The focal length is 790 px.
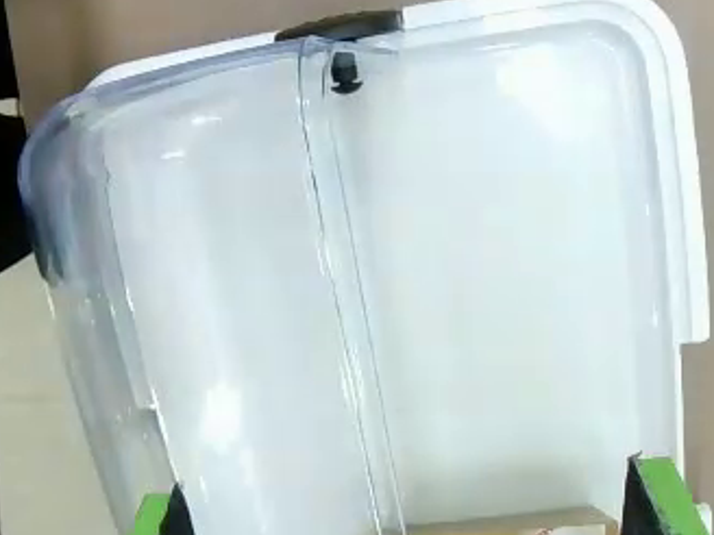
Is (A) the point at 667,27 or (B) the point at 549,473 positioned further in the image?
(B) the point at 549,473

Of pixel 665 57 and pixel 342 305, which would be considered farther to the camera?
pixel 342 305

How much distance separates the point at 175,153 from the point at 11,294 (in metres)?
1.218

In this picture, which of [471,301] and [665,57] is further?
[471,301]

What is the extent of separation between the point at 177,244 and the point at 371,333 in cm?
11.2

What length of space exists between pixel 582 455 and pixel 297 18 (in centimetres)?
27.4

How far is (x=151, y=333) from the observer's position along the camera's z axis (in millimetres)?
425

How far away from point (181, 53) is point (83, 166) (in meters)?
0.164

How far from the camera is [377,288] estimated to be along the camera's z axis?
1.310 ft

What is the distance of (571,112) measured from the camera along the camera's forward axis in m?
0.363

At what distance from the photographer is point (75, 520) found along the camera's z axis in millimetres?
1574

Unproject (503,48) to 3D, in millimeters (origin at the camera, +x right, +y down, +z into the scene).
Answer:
(69, -103, 358)

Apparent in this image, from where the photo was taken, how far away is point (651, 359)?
385 millimetres

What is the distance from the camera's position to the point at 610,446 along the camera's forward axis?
0.404m

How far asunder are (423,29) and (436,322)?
0.484 ft

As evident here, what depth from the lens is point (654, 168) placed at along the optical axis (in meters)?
0.352

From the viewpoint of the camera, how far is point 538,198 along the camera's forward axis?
1.235 feet

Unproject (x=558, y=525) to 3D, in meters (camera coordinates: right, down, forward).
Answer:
(0.108, 0.139, 0.399)

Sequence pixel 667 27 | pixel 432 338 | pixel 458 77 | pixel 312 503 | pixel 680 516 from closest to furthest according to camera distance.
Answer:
pixel 680 516 → pixel 667 27 → pixel 458 77 → pixel 432 338 → pixel 312 503

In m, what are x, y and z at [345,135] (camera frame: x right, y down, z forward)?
(-0.006, -0.064, 0.382)

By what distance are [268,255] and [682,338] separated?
8.39 inches

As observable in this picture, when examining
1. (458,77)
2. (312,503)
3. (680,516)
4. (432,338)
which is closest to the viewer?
(680,516)

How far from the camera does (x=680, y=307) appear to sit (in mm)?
361
